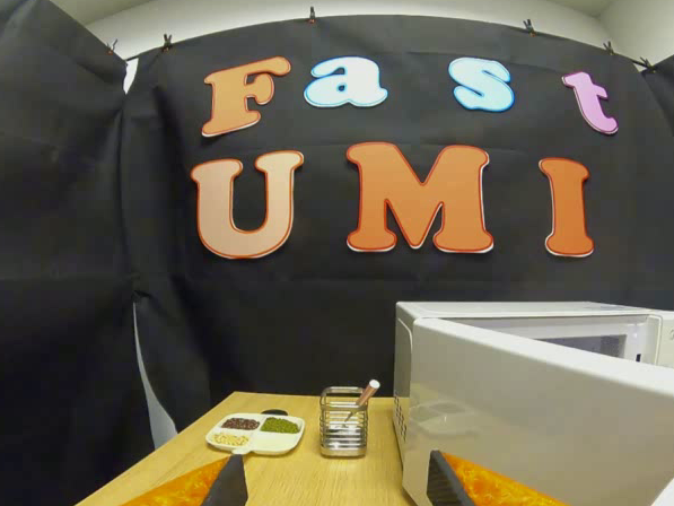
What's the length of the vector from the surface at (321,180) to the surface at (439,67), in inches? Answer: 22.0 inches
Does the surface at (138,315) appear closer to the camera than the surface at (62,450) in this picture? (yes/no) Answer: no
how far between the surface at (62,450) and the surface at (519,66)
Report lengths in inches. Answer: 70.3 inches
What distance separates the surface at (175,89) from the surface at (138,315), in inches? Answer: 32.7 inches
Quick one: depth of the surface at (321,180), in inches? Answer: 35.8 inches
